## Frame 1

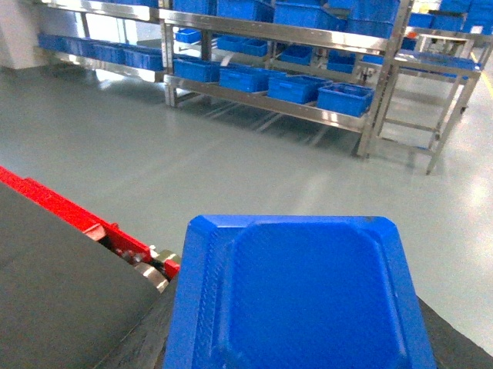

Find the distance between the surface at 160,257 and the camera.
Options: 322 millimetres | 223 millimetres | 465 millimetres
465 millimetres
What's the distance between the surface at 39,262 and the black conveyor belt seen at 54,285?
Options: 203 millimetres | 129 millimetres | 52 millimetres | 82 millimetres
52 millimetres
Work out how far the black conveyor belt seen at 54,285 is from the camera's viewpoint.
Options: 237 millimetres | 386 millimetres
386 millimetres
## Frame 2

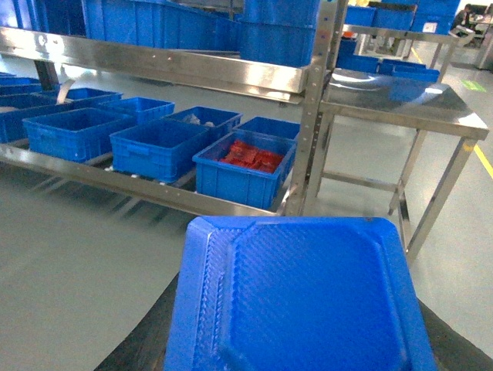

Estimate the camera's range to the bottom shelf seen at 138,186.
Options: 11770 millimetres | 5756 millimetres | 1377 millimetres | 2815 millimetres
1377 millimetres
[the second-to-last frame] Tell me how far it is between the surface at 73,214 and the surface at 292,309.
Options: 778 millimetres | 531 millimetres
531 millimetres
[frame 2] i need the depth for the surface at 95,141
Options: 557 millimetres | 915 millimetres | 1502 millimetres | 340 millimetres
1502 millimetres
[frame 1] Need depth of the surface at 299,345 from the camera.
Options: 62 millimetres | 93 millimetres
62 millimetres
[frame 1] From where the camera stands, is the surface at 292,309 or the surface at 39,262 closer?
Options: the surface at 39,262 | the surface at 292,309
the surface at 292,309
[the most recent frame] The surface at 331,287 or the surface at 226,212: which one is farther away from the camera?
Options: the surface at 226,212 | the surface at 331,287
the surface at 226,212
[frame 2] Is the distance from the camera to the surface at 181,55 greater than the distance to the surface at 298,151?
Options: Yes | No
No
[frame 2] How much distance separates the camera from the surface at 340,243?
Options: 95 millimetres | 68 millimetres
68 millimetres
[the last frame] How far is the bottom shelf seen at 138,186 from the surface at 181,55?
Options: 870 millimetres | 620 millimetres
620 millimetres
